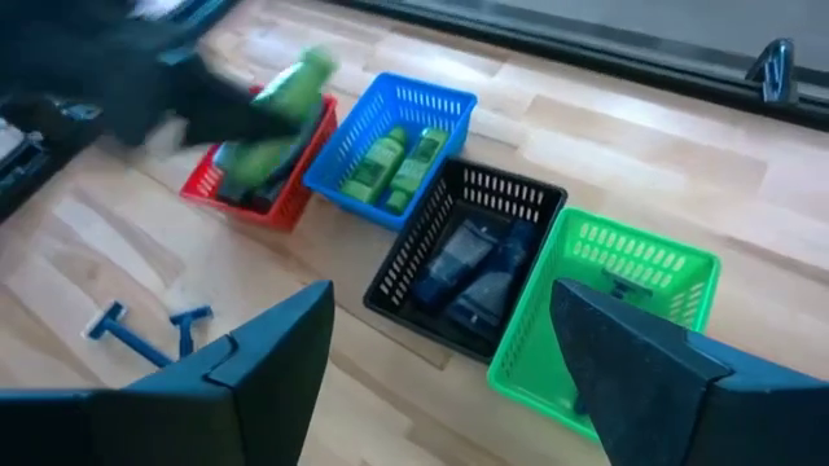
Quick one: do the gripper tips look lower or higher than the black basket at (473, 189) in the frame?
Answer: lower
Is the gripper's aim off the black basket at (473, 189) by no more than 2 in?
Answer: no
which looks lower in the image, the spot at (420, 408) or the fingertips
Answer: the spot at (420, 408)
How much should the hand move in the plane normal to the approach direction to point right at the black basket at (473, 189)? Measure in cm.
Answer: 4.5 to the right / 4.6 down
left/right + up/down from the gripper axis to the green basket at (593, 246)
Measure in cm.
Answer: 13.8 to the right / 7.8 down
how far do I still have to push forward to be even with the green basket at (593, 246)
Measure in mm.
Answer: 225
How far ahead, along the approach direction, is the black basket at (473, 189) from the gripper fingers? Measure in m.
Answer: 0.288
